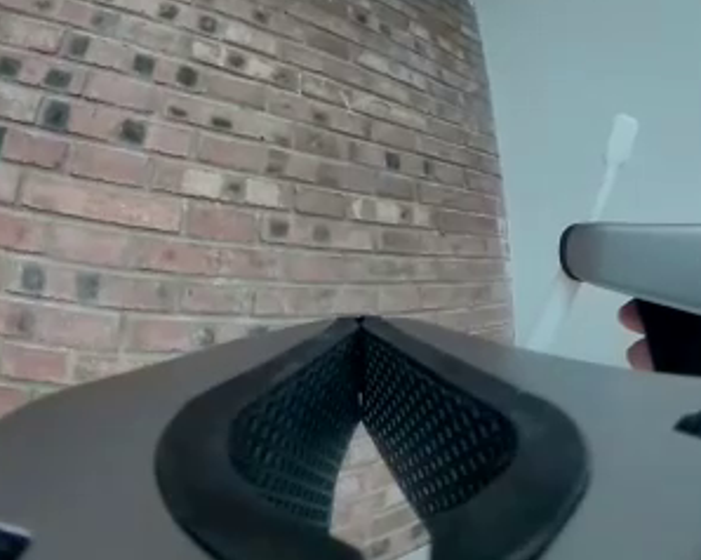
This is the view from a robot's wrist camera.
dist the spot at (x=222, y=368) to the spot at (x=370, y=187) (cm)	63.4
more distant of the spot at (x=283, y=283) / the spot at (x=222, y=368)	spot at (x=283, y=283)
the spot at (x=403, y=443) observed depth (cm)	9.7
